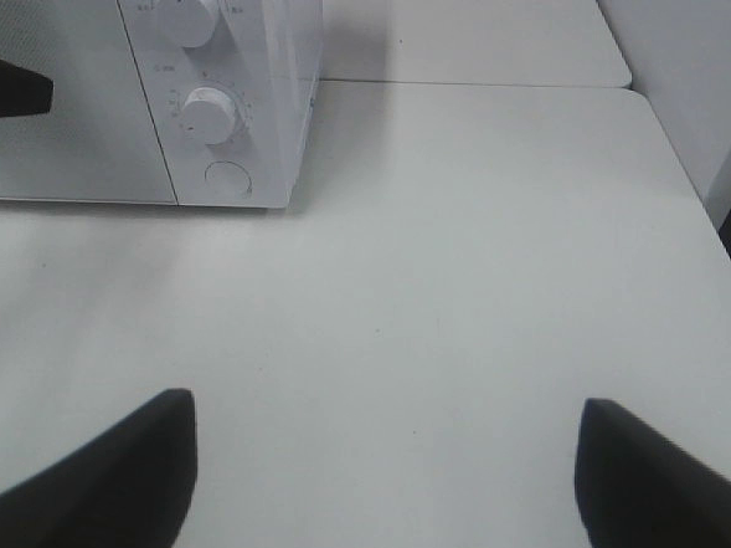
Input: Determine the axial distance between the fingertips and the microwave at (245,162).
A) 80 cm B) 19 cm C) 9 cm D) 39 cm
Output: D)
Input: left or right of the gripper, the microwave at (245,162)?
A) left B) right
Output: A)
